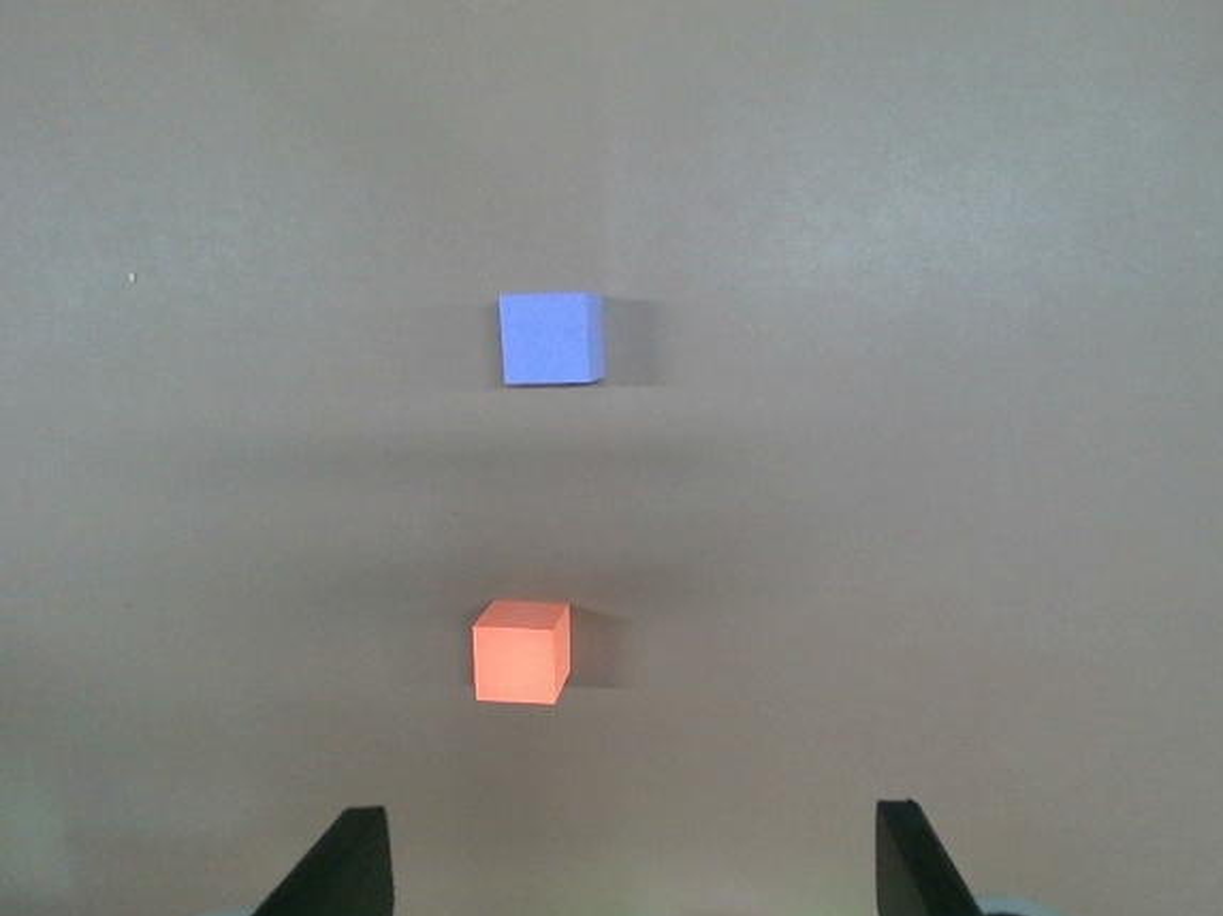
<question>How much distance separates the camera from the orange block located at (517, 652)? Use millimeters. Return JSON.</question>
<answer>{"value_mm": 616}</answer>
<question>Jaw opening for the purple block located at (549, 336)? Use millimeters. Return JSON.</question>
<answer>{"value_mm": 71}</answer>
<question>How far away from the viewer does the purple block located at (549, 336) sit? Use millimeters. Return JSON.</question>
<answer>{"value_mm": 558}</answer>
